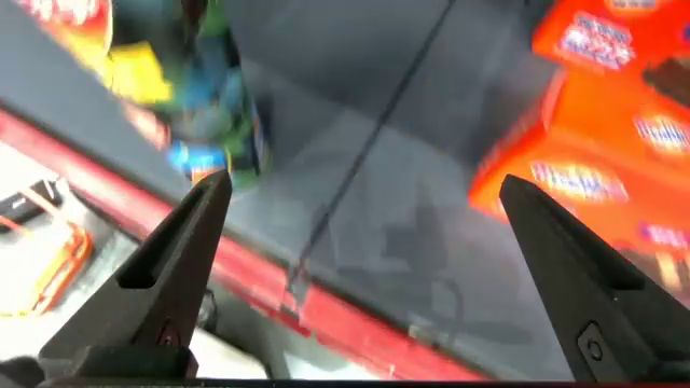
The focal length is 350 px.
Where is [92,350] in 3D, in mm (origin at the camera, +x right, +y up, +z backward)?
(-43, -27, -60)

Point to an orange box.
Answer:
(605, 140)

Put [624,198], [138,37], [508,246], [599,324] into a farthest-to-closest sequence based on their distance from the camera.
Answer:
[508,246]
[624,198]
[138,37]
[599,324]

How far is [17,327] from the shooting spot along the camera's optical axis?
1.029m

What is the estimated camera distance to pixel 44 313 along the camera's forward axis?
3.427 feet

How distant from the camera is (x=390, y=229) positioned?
259mm

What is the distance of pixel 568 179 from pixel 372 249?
0.423 ft

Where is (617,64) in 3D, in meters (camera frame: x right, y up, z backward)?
(0.217, 0.102, -0.274)

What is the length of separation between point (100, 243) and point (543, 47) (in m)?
1.291

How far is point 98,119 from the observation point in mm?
264

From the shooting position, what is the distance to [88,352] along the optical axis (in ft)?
0.195

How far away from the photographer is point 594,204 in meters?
0.199

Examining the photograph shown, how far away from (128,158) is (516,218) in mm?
255

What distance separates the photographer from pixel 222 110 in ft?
0.556

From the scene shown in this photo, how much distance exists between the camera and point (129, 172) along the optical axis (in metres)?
0.251

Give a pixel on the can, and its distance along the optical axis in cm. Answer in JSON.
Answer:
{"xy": [205, 86], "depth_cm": 15.0}

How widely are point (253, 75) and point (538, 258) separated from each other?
0.255 meters

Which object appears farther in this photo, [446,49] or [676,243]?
[446,49]

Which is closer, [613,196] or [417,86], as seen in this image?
[613,196]
